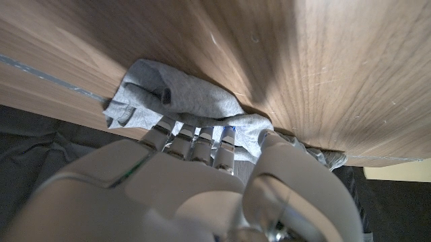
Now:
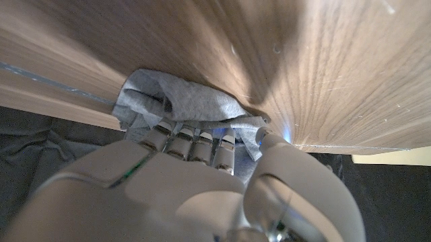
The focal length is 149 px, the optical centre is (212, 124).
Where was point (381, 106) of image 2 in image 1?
[376, 103]
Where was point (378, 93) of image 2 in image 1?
[368, 88]
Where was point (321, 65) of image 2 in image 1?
[302, 55]
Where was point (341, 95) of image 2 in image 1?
[331, 90]
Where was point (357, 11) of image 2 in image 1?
out of view
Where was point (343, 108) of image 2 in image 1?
[336, 106]
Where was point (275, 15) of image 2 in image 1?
out of view
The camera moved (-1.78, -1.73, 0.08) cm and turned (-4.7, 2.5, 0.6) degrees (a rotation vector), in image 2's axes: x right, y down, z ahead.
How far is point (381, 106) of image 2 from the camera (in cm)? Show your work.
Same point in image 1: (376, 103)
Lens distortion: small
Without the rotation = (376, 103) rotated by (4.7, -2.5, -0.6) degrees = (364, 90)
Disparity in x = 364 - 381 = -17 px
Pixels from centre = 364 - 212 = 152 px
Depth = (focal length * move right - pixels from centre * move ahead) / disparity = (149 * (-1.78) - 152 * 0.08) / (-17) = (-265.22 - 12.16) / (-17) = -277.38 / (-17) = 16.3 cm
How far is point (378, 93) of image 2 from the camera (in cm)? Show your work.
Same point in image 1: (368, 88)
Lens distortion: small
Without the rotation = (368, 88) rotated by (4.7, -2.5, -0.6) degrees = (358, 75)
Disparity in x = 358 - 378 = -20 px
Pixels from centre = 358 - 212 = 146 px
Depth = (focal length * move right - pixels from centre * move ahead) / disparity = (149 * (-1.78) - 146 * 0.08) / (-20) = (-265.22 - 11.68) / (-20) = -276.9 / (-20) = 13.8 cm
